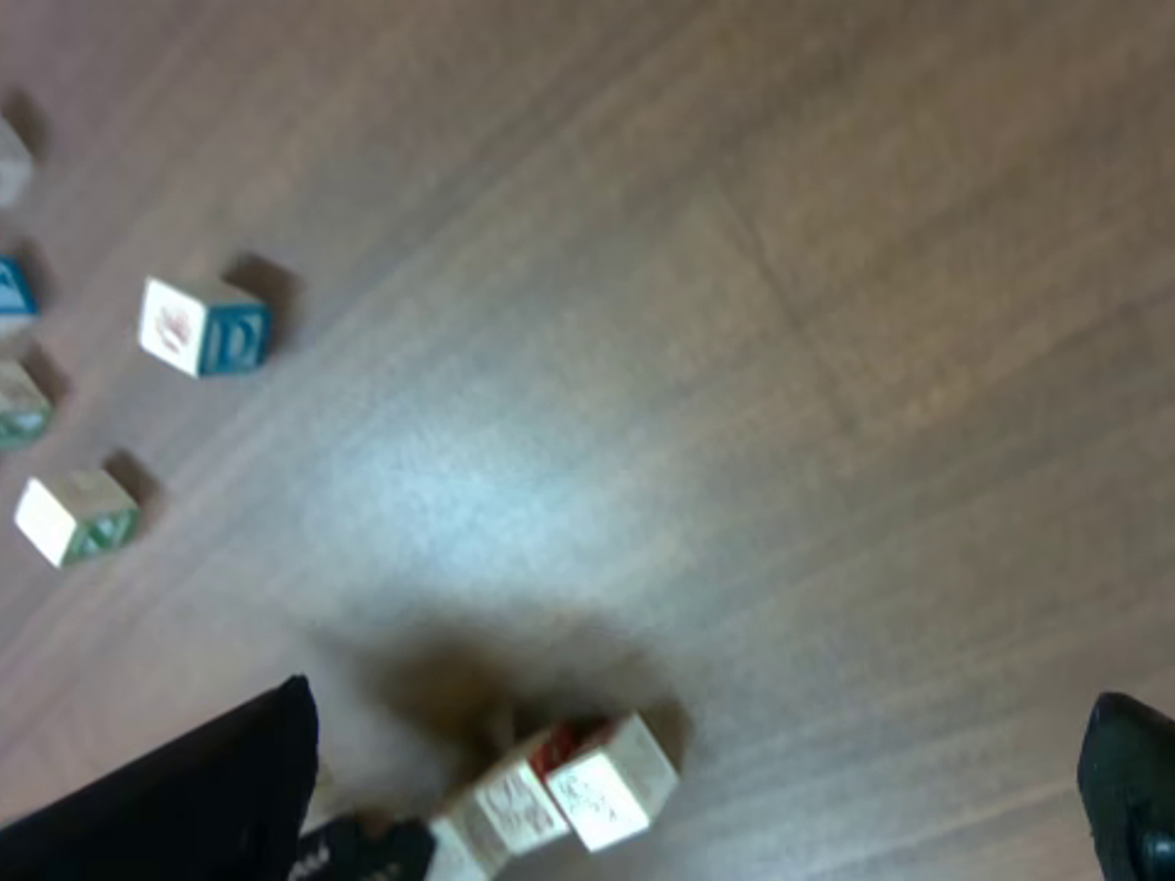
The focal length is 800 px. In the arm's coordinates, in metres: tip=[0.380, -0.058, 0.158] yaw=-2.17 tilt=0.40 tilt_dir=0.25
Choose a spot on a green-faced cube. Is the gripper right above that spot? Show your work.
Green-faced cube: pixel (79, 512)
Where the gripper would land: (865, 464)
Gap right in the picture: about -0.340 m
Gap up in the picture: about -0.042 m
Picture right, in the arm's axes = (cos(yaw), sin(yaw)) = (cos(-2.17), sin(-2.17)) = (-0.564, -0.826)
Picture up, in the arm's axes = (-sin(yaw), cos(yaw)) = (0.826, -0.564)
Move = gap right * picture right + gap up * picture up = -0.340 * (-0.564, -0.826) + (-0.042) * (0.826, -0.564) = (0.157, 0.305) m
Goal = tip + move = (0.380, -0.058) + (0.157, 0.305) = (0.537, 0.247) m
Length of the move = sqrt(0.157^2 + 0.305^2) = 0.343 m
Lined up (within 0.02 m)? 0.343 >= 0.02, so no
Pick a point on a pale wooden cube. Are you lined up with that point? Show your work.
Pale wooden cube: pixel (204, 319)
Where the gripper would land: (865, 464)
Gap right in the picture: about -0.247 m
Gap up in the picture: about 0.044 m
Picture right, in the arm's axes = (cos(yaw), sin(yaw)) = (cos(-2.17), sin(-2.17)) = (-0.564, -0.826)
Picture up, in the arm's axes = (-sin(yaw), cos(yaw)) = (0.826, -0.564)
Move = gap right * picture right + gap up * picture up = -0.247 * (-0.564, -0.826) + 0.044 * (0.826, -0.564) = (0.176, 0.179) m
Goal = tip + move = (0.380, -0.058) + (0.176, 0.179) = (0.556, 0.121) m
Length of the move = sqrt(0.176^2 + 0.179^2) = 0.251 m
Lined up (within 0.02 m)? 0.251 >= 0.02, so no
